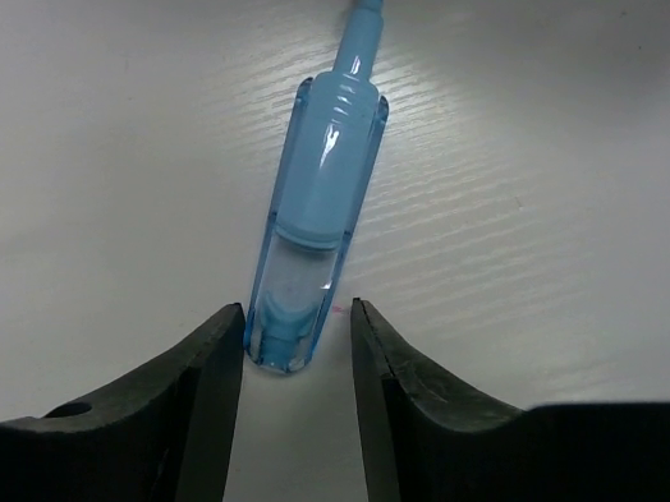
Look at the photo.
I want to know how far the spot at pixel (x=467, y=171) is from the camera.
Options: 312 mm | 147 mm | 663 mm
147 mm
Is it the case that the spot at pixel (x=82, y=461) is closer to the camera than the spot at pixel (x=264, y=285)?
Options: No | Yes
Yes
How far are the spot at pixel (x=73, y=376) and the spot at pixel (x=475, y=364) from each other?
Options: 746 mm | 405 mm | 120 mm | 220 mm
120 mm
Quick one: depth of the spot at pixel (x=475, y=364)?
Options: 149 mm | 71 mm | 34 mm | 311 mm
149 mm
